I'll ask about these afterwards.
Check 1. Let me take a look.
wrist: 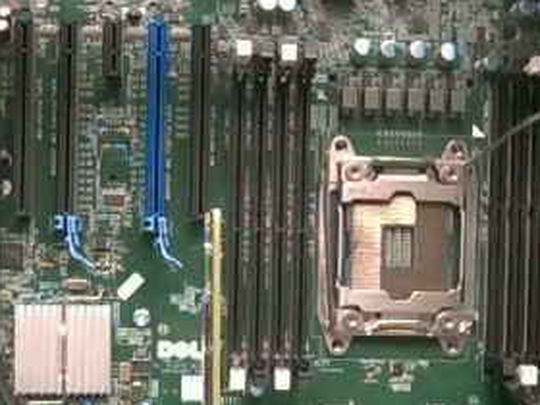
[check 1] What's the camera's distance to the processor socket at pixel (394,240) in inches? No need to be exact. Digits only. 15
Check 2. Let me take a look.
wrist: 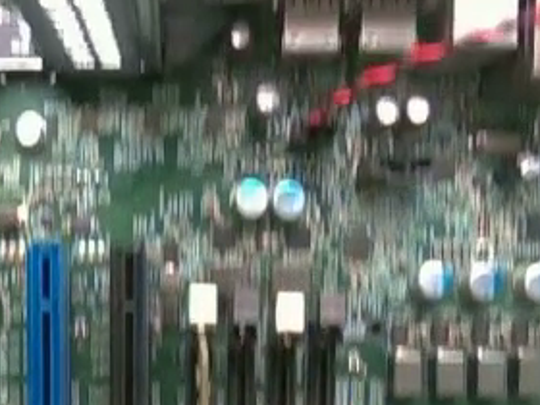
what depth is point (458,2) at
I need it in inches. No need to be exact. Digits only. 7
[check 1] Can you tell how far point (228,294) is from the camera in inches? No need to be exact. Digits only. 14
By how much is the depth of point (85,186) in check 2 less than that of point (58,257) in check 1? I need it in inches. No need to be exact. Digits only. 6
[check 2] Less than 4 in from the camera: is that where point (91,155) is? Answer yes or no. no
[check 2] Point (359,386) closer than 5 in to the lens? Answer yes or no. no
